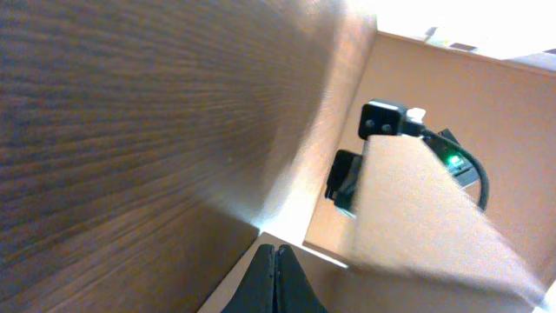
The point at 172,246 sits 5 inches from the camera.
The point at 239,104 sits 6 inches from the camera.
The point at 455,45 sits 30 inches from the camera.
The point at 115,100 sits 3 inches from the camera.
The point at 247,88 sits 6 inches from the camera.
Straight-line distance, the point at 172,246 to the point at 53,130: 3 inches.
